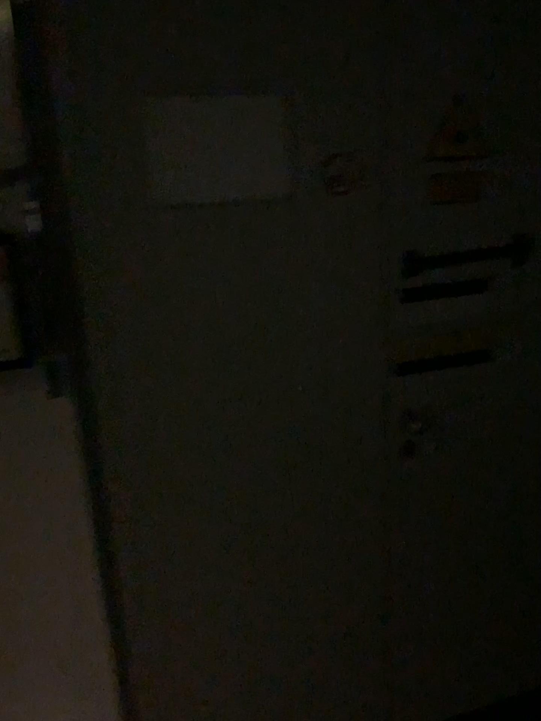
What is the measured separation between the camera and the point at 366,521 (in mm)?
1568

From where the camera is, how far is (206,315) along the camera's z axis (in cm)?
131

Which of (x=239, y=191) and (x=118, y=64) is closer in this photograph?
(x=118, y=64)

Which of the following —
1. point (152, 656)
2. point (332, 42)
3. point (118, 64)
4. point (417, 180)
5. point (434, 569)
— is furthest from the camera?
point (434, 569)

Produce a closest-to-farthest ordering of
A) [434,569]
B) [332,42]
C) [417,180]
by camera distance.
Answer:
[332,42] < [417,180] < [434,569]

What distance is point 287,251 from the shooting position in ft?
4.37

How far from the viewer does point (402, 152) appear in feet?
4.44

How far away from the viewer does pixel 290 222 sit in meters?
1.32

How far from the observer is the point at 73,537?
1.36 metres

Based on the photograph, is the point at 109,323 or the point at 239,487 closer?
the point at 109,323

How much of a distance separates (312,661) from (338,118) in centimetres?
139

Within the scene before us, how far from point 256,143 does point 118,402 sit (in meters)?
0.63

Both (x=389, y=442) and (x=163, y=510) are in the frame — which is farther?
(x=389, y=442)

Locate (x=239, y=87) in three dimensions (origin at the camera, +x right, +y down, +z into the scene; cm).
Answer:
(-6, -54, 122)

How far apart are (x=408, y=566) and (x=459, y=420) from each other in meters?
0.43

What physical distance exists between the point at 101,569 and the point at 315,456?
22.4 inches

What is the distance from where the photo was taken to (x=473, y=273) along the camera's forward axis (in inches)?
58.6

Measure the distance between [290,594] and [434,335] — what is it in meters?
0.76

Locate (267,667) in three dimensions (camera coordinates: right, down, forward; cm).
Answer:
(0, 84, 159)

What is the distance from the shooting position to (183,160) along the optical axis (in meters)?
1.22

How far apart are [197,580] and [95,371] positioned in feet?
1.91

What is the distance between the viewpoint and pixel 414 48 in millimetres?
1302

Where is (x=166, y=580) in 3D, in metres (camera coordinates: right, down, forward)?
(-0.25, 0.55, 1.44)
